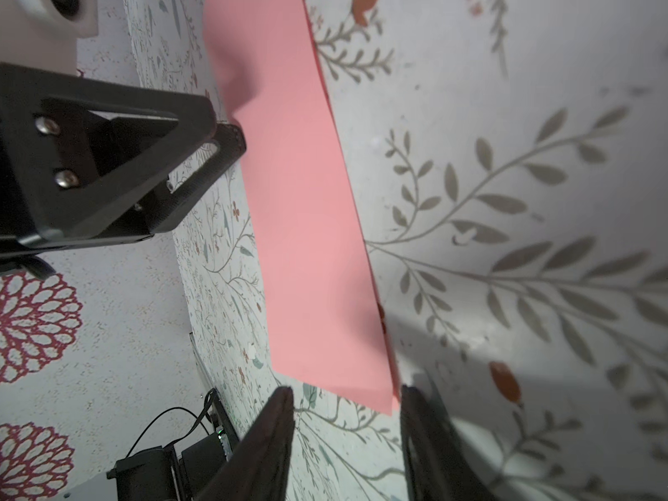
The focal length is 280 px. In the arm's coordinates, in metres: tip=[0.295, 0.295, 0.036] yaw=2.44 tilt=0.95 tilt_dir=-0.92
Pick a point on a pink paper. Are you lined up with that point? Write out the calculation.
Pink paper: pixel (322, 317)
Where the gripper would land if lowered straight down: (385, 377)
Gap right in the picture ≈ -0.041 m
Gap up in the picture ≈ 0.006 m
Picture right, in the arm's axes = (cos(yaw), sin(yaw)) = (cos(2.44), sin(2.44)) = (-0.764, 0.645)
Picture up, in the arm's axes = (-sin(yaw), cos(yaw)) = (-0.645, -0.764)
Move = gap right × picture right + gap up × picture up = -0.041 × (-0.764, 0.645) + 0.006 × (-0.645, -0.764) = (0.027, -0.031) m
New position = tip + move = (0.295, 0.295) + (0.027, -0.031) = (0.322, 0.264) m
Distance to move = √(0.027² + (-0.031)²) = 0.041 m
Lined up (within 0.02 m)? 0.041 ≥ 0.02, so no
